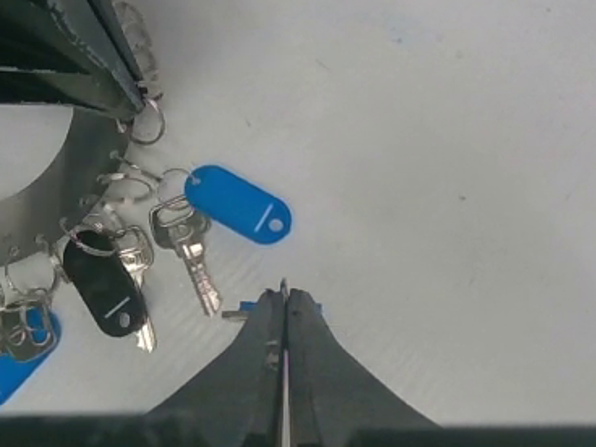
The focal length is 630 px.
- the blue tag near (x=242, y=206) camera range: 11 in.
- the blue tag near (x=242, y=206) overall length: 2 in.
